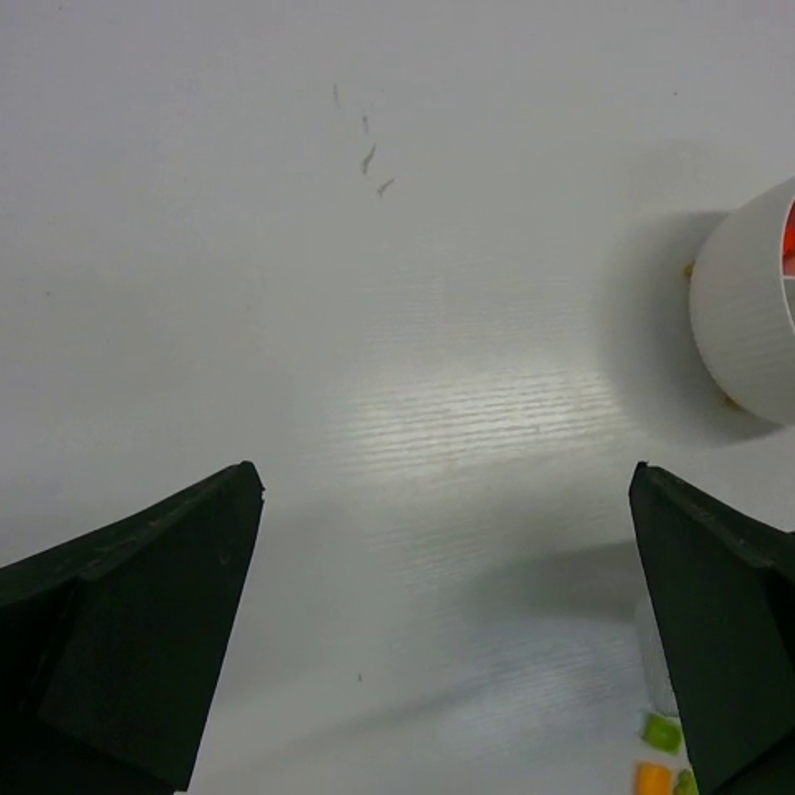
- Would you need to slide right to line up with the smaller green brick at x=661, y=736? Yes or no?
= Yes.
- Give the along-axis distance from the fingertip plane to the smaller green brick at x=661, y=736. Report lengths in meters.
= 0.007
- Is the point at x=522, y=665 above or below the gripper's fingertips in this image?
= Below.
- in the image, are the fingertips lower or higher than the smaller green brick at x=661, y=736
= Higher.
